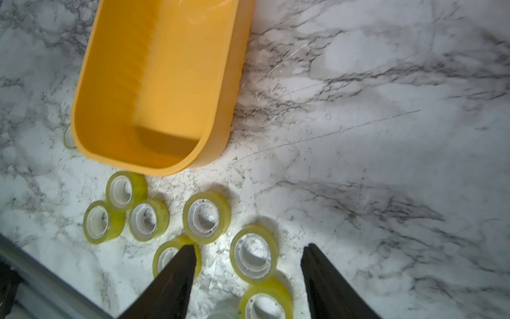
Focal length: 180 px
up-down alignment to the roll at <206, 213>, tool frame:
Down: 2.2 inches.
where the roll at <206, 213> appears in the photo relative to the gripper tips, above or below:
Above.
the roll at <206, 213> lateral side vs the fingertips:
Left.
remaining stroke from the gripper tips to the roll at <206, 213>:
3.6 inches.
